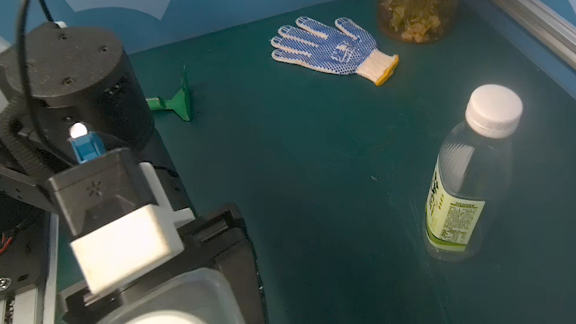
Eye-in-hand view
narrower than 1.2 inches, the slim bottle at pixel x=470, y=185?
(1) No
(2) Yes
(1) No
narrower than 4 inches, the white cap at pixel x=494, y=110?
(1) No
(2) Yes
(2) Yes
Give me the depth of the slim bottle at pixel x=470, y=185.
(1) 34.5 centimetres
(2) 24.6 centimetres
(1) 34.5 centimetres
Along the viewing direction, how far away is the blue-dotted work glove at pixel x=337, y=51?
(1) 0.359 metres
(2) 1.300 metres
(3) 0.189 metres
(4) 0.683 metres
(4) 0.683 metres
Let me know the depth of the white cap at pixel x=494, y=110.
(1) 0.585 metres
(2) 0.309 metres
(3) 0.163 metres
(2) 0.309 metres
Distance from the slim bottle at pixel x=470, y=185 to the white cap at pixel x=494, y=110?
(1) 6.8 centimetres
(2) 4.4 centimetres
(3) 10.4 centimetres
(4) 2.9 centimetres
(1) 6.8 centimetres
